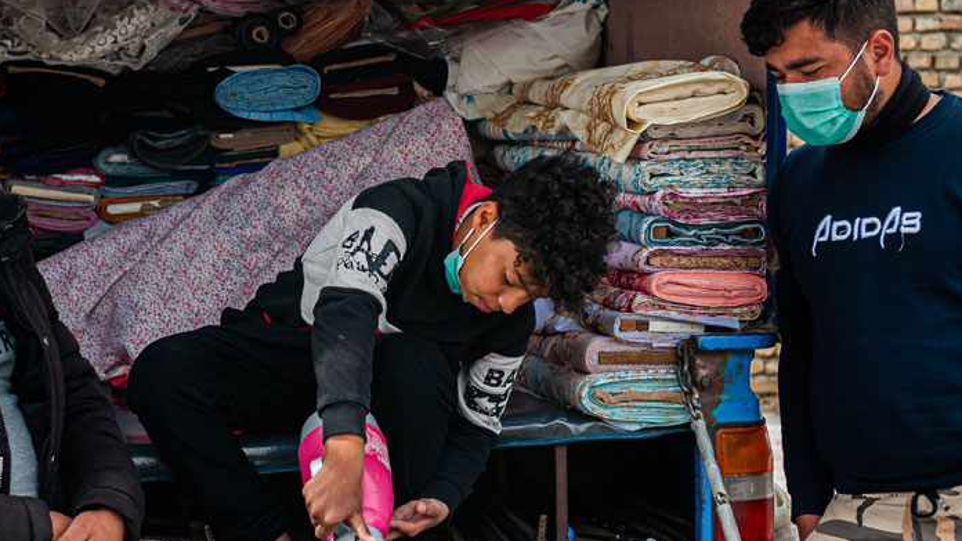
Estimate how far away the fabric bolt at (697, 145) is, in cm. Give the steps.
Opposite edges: (632, 148), (766, 145)
Real size ≈ 35.8 cm
Apparent size = sqrt((766 - 632)^2 + (148 - 145)^2) = 134 px
Focal length ≈ 1220 px
Depth = focal length * real size / apparent size = 1220 * 35.8 / 134 = 325.9 cm
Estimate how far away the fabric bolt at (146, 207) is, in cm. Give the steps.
Opposite edges: (97, 205), (185, 199)
Real size ≈ 29.9 cm
Apparent size = sqrt((185 - 97)^2 + (205 - 199)^2) = 88 px
Depth = focal length * real size / apparent size = 1220 * 29.9 / 88 = 414.5 cm
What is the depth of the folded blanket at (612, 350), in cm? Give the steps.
Opposite edges: (529, 351), (676, 351)
Real size ≈ 38.5 cm
Apparent size = 676 - 529 = 147 px
Depth = focal length * real size / apparent size = 1220 * 38.5 / 147 = 319.5 cm
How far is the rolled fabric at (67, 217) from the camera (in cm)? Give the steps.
Opposite edges: (27, 213), (99, 221)
Real size ≈ 24.3 cm
Apparent size = sqrt((99 - 27)^2 + (221 - 213)^2) = 72 px
Depth = focal length * real size / apparent size = 1220 * 24.3 / 72 = 411.8 cm
